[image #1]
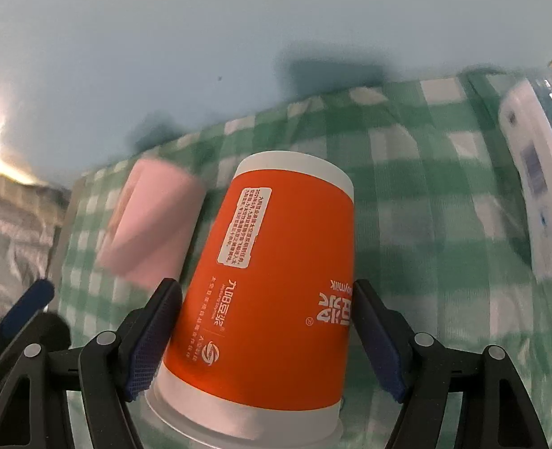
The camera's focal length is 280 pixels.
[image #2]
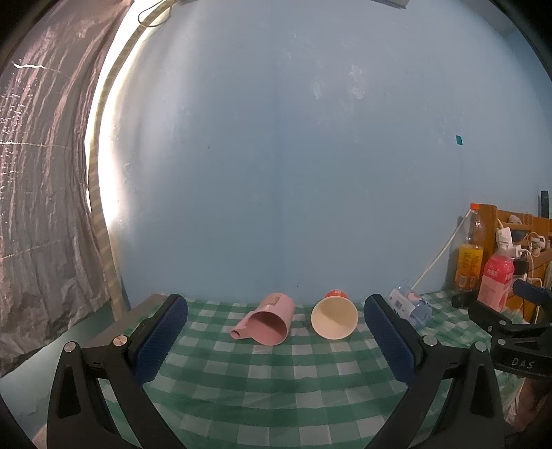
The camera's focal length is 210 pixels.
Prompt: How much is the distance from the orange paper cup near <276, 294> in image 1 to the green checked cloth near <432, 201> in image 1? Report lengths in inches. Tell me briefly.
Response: Roughly 4.8 inches in a straight line.

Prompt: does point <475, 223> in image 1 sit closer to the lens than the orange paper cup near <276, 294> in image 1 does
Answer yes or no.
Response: no

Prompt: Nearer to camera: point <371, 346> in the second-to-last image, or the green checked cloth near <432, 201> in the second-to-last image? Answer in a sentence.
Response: I'd say point <371, 346> in the second-to-last image.

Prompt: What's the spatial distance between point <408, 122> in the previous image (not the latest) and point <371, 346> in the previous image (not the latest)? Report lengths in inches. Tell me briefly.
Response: Around 6.1 inches.

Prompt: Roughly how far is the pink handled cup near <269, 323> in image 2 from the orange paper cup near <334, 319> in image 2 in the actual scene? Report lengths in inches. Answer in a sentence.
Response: I'd say 4.9 inches.

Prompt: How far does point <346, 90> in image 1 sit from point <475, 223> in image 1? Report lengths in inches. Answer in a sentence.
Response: My estimate is 5.7 inches.

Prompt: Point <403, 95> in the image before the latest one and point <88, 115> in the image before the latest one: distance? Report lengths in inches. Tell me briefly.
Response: Just about 13.4 inches.

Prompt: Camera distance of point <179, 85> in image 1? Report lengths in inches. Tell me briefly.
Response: About 8.9 inches.

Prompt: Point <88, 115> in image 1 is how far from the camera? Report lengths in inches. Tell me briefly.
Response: Estimated at 10.5 inches.

